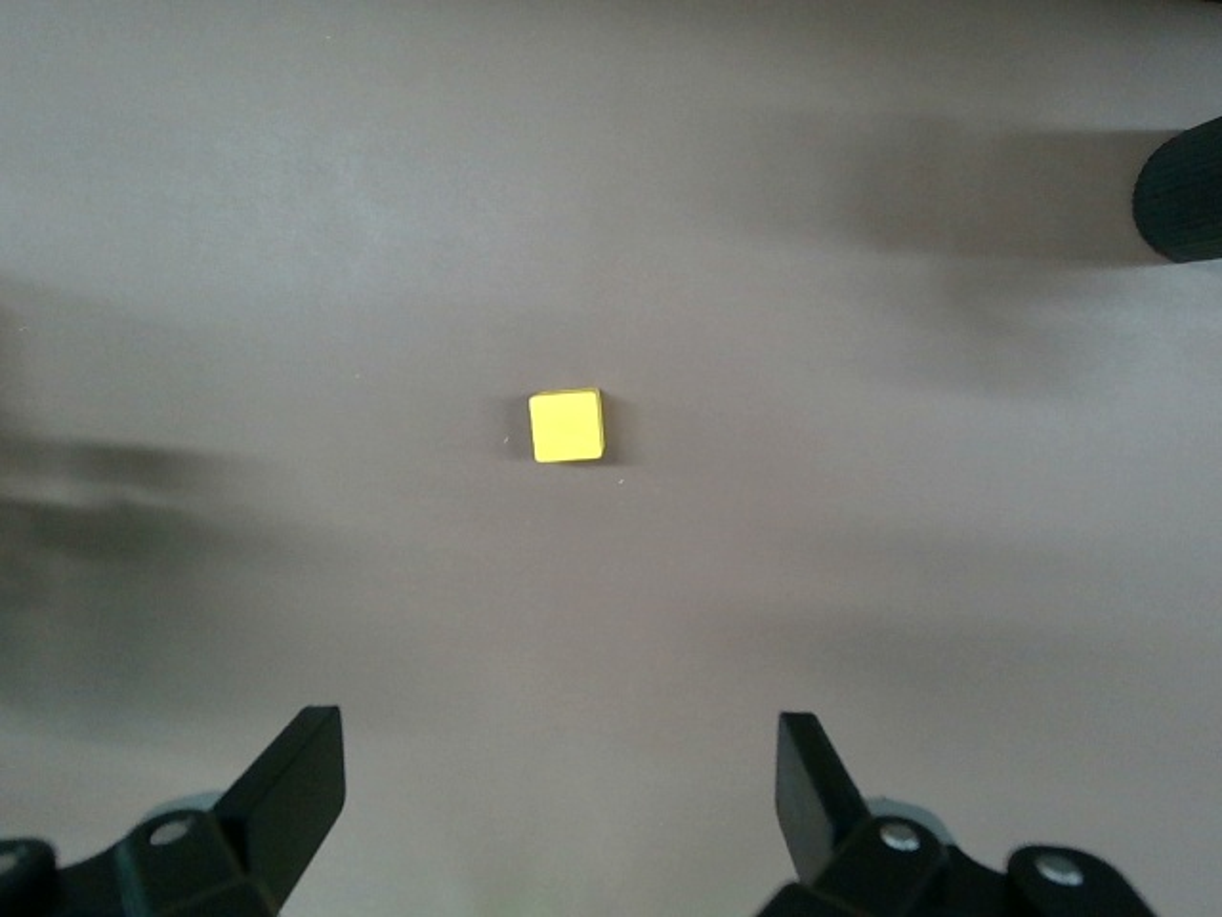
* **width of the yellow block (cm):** 5.1
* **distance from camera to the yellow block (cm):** 54.4
